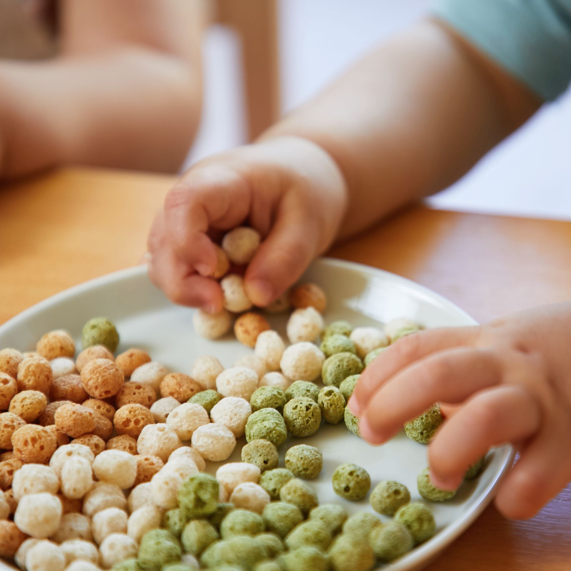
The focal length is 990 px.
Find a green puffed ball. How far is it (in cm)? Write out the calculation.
Position in the image: (198, 495)
Endpoints: (187, 519), (209, 474)
Apparent size = sqrt((209 - 187)**2 + (519 - 474)**2) = 50 px
Physical size ~ 1.3 cm
Depth = focal length * physical size / apparent size = 990 * 1.3 / 50 = 25.7 cm
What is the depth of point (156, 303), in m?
0.348
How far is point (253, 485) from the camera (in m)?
0.260
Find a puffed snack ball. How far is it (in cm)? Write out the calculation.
Position in the image: (38, 515)
Endpoints: (18, 526), (61, 503)
Apparent size = sqrt((61 - 18)**2 + (526 - 503)**2) = 49 px
Physical size ~ 1.2 cm
Depth = focal length * physical size / apparent size = 990 * 1.2 / 49 = 24.2 cm
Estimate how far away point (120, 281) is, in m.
0.346
